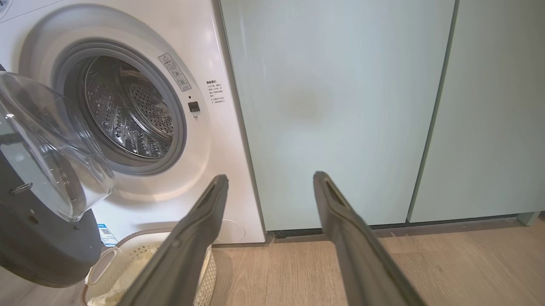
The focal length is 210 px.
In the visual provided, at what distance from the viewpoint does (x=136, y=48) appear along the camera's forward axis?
0.418 metres

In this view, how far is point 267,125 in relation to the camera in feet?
1.540

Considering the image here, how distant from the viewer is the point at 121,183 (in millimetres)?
603

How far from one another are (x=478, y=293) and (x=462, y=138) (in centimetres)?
38.8

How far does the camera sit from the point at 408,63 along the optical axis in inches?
15.52

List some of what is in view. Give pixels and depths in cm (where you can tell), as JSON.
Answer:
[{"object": "washing machine door", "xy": [47, 153]}, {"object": "white washing machine", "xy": [221, 140], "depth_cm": 49.4}, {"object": "white basket", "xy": [106, 263], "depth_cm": 53.7}]

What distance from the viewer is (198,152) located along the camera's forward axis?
1.744 ft

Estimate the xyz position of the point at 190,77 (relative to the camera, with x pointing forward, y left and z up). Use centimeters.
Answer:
(43.9, 16.9, 16.0)

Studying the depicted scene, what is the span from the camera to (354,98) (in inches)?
17.01

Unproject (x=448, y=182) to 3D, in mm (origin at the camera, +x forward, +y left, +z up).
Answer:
(522, -458, -76)

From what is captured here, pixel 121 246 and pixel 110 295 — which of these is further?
pixel 121 246

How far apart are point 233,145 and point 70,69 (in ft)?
1.333

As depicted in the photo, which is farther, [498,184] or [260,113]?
[498,184]

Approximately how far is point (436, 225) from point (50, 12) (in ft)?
3.572

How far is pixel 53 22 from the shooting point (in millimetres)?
387

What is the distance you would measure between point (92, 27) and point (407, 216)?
2.900 ft

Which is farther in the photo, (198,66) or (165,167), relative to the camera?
(165,167)

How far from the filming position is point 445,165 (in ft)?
1.636
